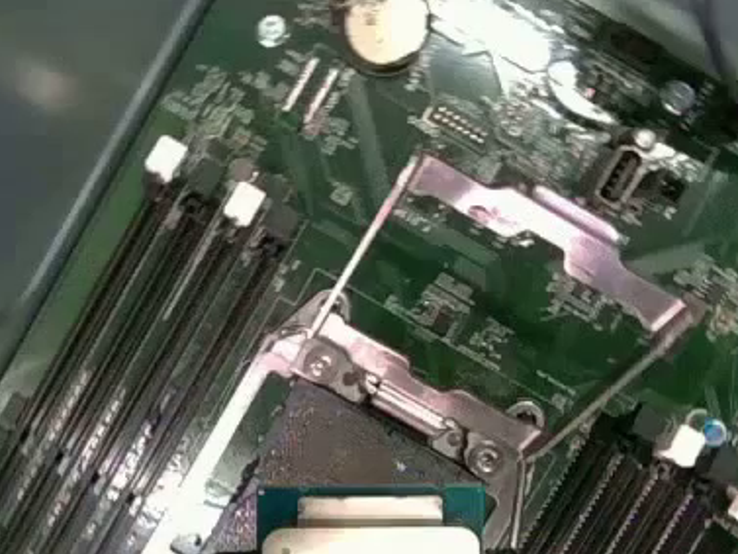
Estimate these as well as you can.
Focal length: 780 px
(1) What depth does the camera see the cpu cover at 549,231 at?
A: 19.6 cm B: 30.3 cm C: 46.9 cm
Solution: A: 19.6 cm
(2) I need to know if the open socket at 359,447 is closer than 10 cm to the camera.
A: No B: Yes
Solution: A: No
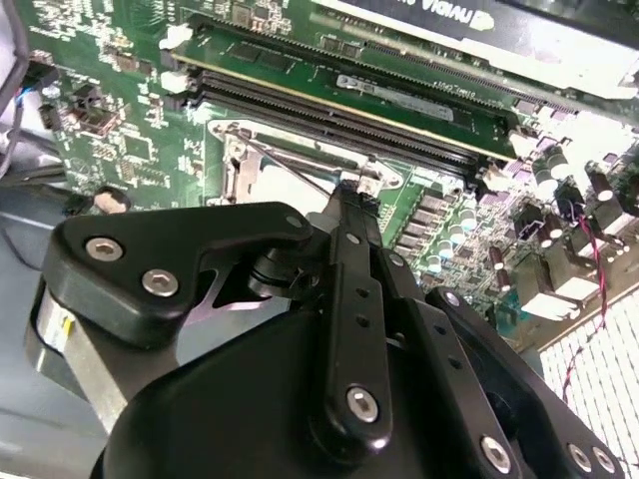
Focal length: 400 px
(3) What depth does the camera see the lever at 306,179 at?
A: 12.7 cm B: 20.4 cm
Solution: B: 20.4 cm
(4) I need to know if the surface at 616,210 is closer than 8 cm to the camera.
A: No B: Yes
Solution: A: No
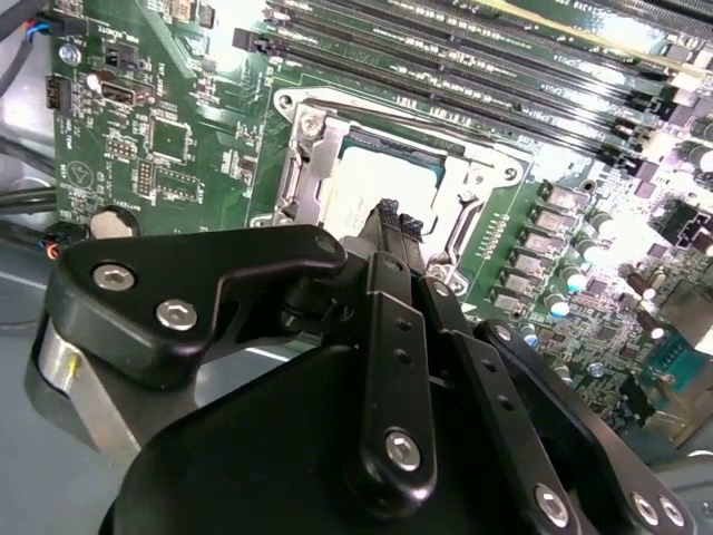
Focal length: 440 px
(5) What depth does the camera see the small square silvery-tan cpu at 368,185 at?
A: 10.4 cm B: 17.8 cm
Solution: B: 17.8 cm
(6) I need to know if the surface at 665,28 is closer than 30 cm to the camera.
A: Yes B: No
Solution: A: Yes
